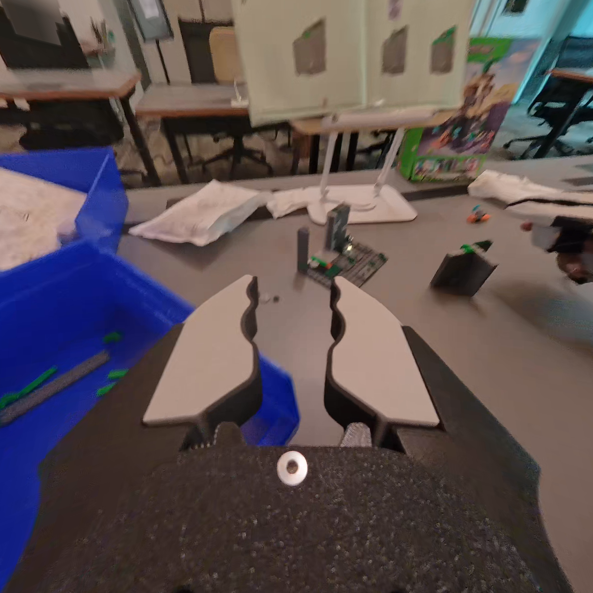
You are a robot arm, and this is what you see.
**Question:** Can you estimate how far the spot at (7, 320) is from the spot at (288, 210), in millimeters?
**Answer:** 440

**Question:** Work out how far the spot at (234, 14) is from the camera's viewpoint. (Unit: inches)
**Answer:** 13.4

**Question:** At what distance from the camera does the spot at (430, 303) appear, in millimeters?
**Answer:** 360

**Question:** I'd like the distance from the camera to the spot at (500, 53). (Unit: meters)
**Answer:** 0.498

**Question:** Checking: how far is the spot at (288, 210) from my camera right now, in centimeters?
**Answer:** 52.7

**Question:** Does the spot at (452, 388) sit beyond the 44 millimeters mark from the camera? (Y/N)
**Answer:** Y

